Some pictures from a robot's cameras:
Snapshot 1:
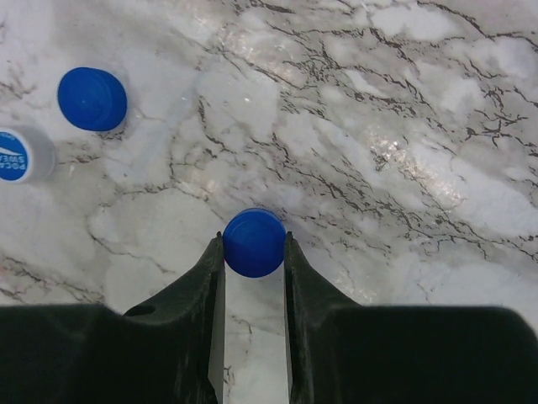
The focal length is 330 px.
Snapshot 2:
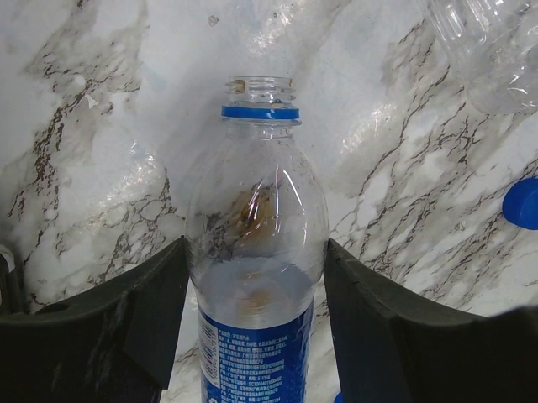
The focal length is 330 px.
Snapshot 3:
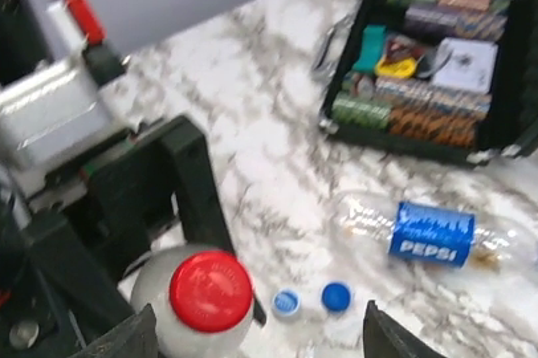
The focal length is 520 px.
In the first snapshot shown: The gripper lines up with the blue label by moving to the left.
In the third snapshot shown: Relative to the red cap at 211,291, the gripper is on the right.
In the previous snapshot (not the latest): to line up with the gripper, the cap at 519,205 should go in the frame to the left.
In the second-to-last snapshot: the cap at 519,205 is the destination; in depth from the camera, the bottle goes farther
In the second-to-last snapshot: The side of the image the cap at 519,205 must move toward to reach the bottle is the left.
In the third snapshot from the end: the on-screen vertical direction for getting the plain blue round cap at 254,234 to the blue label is up
